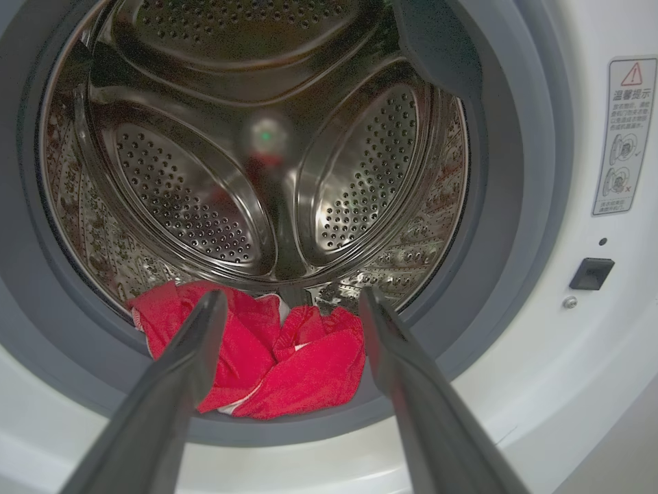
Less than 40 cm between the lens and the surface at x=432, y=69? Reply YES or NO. YES.
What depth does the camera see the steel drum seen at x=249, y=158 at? About 49.0 cm.
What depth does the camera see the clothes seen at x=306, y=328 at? About 29.6 cm.
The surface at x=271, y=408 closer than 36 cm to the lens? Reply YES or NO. YES.
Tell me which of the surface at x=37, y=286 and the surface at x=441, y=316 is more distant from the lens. The surface at x=441, y=316.
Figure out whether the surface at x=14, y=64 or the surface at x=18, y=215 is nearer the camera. The surface at x=14, y=64.
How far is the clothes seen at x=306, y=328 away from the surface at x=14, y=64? About 25.2 cm.
